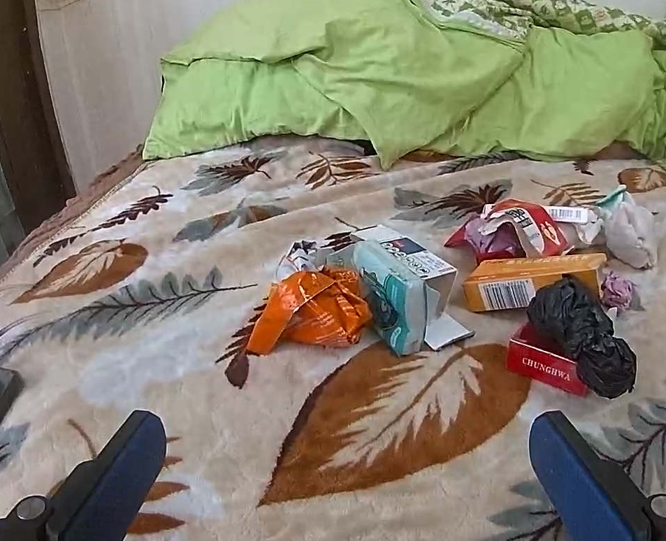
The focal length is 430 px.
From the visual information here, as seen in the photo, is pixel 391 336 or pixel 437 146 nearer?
pixel 391 336

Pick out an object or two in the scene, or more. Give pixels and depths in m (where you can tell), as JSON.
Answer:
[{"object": "red Chunghwa pack", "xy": [544, 366], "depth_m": 0.230}, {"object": "small purple wad", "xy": [620, 291], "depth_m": 0.284}, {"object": "leaf-patterned blanket", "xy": [351, 523], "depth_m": 0.172}, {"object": "white wad", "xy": [631, 233], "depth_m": 0.315}, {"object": "yellow box", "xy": [533, 279]}, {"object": "crumpled black bag", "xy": [585, 335], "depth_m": 0.196}]

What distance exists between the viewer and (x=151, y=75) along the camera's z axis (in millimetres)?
972

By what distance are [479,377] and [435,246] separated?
0.17 meters

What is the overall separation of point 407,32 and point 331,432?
24.72 inches

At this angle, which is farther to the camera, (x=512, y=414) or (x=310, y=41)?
(x=310, y=41)

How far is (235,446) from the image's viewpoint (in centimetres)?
21.5

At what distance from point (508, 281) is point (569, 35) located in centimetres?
70.2

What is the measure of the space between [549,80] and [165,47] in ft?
2.92

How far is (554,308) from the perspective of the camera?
0.21 metres

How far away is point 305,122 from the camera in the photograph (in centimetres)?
64.5

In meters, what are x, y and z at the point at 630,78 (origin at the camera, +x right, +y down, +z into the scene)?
(0.518, -0.348, 0.570)

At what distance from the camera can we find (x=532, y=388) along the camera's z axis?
23.1 cm

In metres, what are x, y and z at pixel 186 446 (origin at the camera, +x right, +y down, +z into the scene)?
(-0.083, 0.097, 0.215)

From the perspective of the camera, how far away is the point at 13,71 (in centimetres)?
76.2

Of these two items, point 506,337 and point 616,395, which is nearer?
point 616,395

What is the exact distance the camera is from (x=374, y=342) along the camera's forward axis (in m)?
0.28

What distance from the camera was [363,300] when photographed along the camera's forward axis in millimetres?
271
